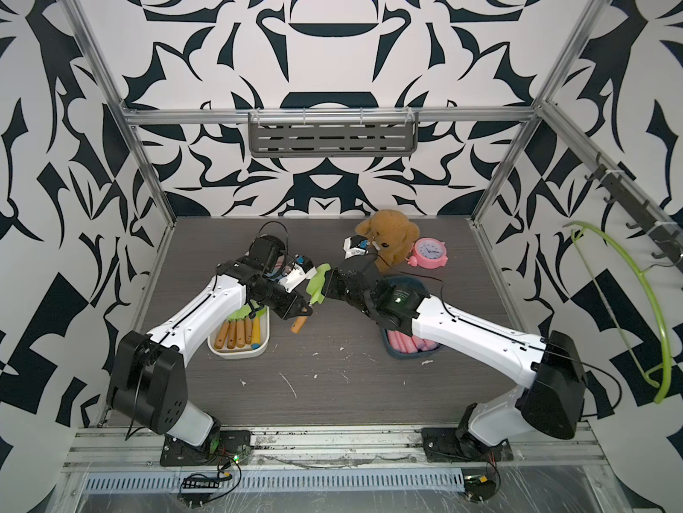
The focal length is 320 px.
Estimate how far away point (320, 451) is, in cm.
75.8
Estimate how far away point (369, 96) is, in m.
0.919
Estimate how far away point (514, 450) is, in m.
0.750
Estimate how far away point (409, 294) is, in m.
0.568
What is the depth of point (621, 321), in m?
0.686
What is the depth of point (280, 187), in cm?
116.3
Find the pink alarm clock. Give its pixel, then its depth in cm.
(427, 252), 110.1 cm
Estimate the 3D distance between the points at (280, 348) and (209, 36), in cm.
82.5
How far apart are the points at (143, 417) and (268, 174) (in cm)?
84.7
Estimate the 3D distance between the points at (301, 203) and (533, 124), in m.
0.770
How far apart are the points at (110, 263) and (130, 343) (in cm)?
56.9
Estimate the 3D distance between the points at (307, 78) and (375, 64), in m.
0.183
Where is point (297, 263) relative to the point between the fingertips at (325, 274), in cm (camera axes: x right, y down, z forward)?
-6.6, -2.9, -3.7
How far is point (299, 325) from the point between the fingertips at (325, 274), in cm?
14.6
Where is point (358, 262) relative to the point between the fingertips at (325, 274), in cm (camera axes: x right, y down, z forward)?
5.2, -3.7, -21.0
